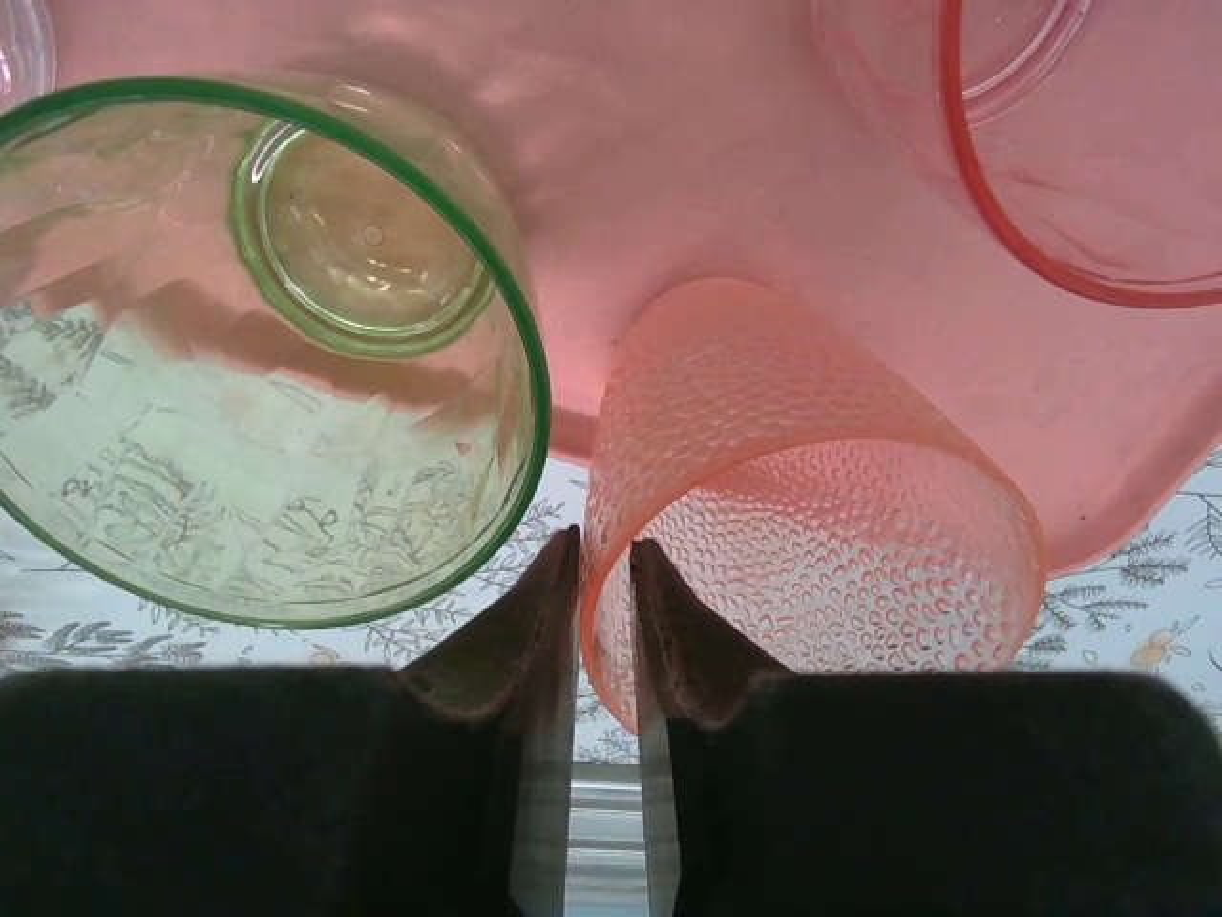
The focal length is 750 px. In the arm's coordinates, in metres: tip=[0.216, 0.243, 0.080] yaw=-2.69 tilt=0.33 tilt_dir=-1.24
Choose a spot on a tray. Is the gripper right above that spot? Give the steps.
Tray: at (632, 153)
Where the gripper would land: (606, 552)
Offset right in the image ≈ 0.007 m
Offset up in the image ≈ 0.063 m
Image right, in the arm's axes = (cos(yaw), sin(yaw)) = (cos(-2.69), sin(-2.69)) = (-0.900, -0.436)
Image up, in the arm's axes = (-sin(yaw), cos(yaw)) = (0.436, -0.900)
Move = offset right × image right + offset up × image up = 0.007 × (-0.900, -0.436) + 0.063 × (0.436, -0.900) = (0.021, -0.060) m
New position = tip + move = (0.216, 0.243) + (0.021, -0.060) = (0.237, 0.183) m
Length of the move = √(0.021² + (-0.060)²) = 0.064 m
Lined up (within 0.02 m)? 0.064 ≥ 0.02, so no
